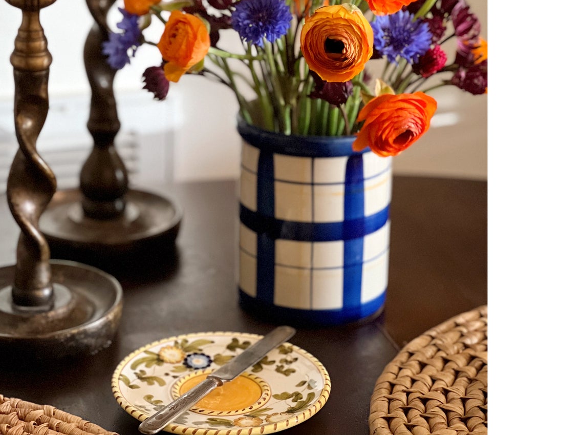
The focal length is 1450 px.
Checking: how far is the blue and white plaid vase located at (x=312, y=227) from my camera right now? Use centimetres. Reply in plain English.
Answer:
Along the camera's viewing axis, the blue and white plaid vase located at (x=312, y=227) is 115.0 centimetres out.
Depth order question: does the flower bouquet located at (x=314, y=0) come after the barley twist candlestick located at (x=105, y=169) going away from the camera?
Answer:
No.
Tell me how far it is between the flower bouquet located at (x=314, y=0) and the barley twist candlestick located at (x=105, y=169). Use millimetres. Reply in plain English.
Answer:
The direct distance between the flower bouquet located at (x=314, y=0) and the barley twist candlestick located at (x=105, y=169) works out to 329 millimetres.
